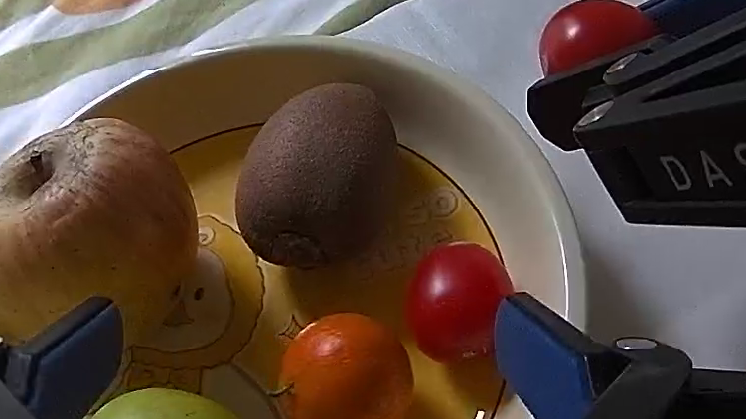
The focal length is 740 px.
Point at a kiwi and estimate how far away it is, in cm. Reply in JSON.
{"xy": [321, 174], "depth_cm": 21.2}
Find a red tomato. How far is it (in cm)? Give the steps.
Location: (453, 302)
Opposite edges: (437, 360), (475, 244)
Span in the image = √((475 − 437)² + (360 − 244)²) = 122 px
Physical span ≈ 3.3 cm
Depth = focal length × physical span / span in the image = 740 × 3.3 / 122 = 20.0 cm
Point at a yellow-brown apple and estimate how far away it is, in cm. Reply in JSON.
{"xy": [79, 227], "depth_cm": 18.9}
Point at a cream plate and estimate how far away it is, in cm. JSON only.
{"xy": [551, 208], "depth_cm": 19.4}
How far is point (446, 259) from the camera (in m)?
0.20
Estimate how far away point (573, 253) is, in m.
0.18
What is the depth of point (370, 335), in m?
0.18
